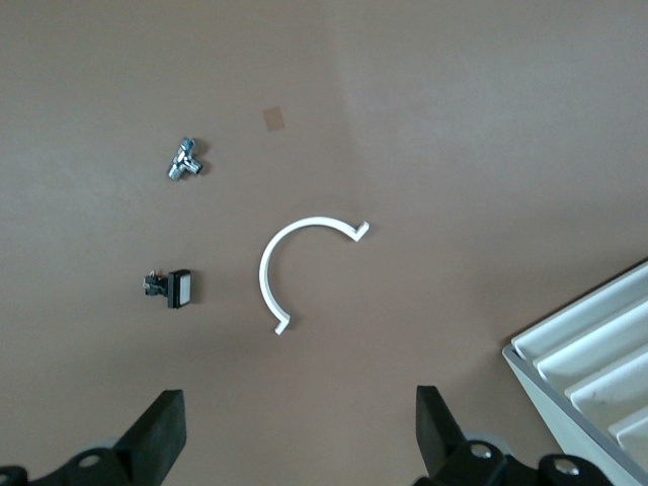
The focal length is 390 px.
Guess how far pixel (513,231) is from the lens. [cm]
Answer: 54.5 centimetres
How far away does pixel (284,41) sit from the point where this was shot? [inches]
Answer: 20.3 inches
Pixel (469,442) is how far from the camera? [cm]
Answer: 10.9 centimetres
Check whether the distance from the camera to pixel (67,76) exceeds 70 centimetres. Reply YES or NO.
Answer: NO
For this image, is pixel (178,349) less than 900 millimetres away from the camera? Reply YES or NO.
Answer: YES
